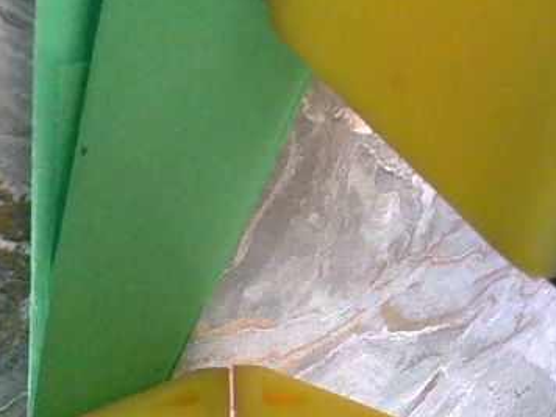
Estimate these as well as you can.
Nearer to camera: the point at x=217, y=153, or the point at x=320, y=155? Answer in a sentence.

The point at x=217, y=153 is closer.

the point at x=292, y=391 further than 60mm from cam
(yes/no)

Yes.

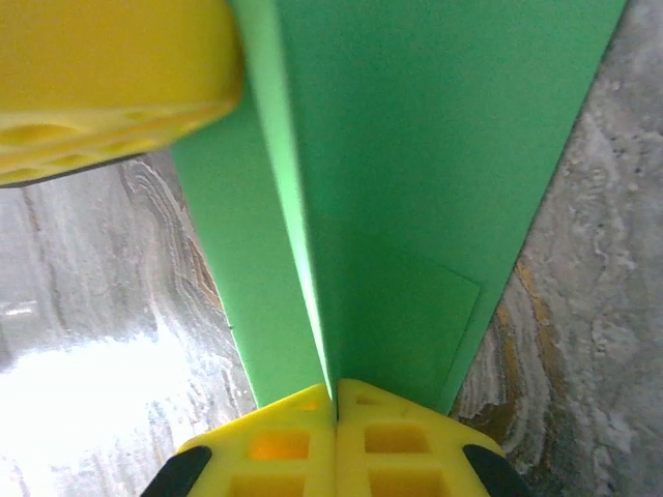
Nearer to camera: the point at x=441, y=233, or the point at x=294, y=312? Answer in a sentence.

The point at x=441, y=233 is closer.

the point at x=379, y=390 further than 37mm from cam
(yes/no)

Yes.

